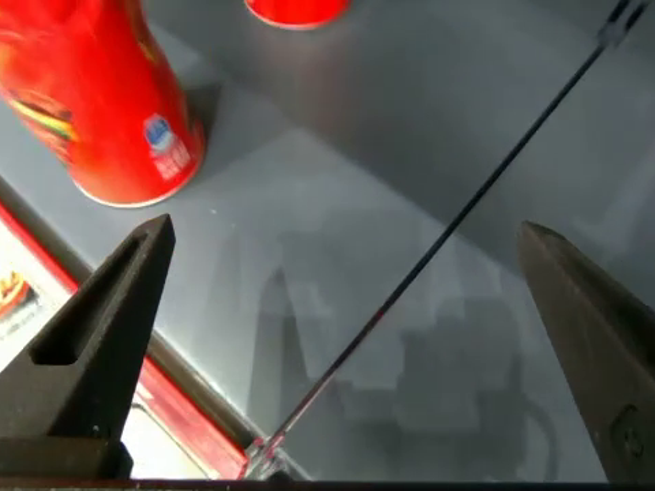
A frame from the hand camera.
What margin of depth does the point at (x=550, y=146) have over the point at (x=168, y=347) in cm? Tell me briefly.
Just about 5.2 cm.
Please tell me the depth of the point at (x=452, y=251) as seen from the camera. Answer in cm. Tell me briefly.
Somewhere near 21.6 cm.
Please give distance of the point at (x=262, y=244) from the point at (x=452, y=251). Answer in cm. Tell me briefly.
About 9.1 cm apart.
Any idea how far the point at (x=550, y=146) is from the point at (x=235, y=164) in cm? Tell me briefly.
Best guess: 17.1 cm.
